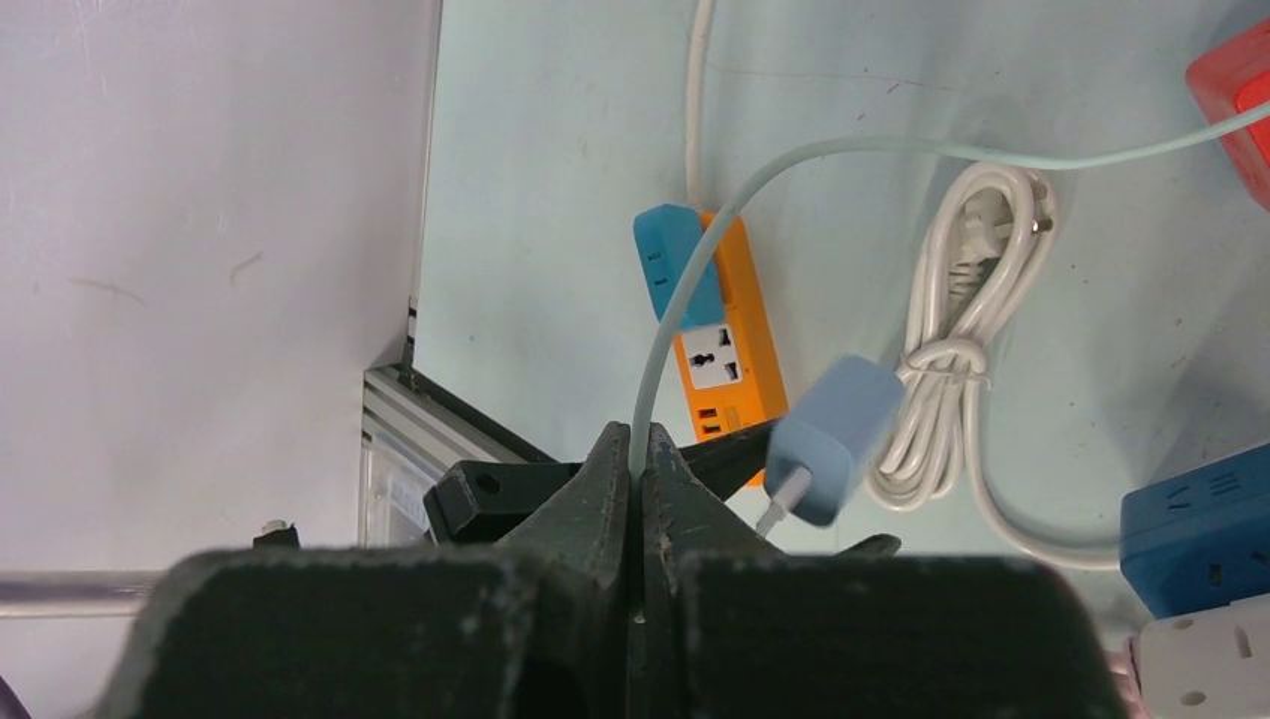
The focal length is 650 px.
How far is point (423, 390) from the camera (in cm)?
62.9
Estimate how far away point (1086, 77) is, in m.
0.27
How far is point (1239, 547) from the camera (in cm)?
19.8
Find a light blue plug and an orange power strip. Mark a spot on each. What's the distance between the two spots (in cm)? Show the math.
Light blue plug: at (827, 438), depth: about 20.4 cm
Orange power strip: at (725, 352), depth: about 36.8 cm
Offset in the image plane: about 3.1 cm
Depth offset = 36.8 - 20.4 = 16.4 cm
Total distance = sqrt(offset in the image plane^2 + depth offset^2) = sqrt(3.1^2 + 16.4^2) = 16.7 cm
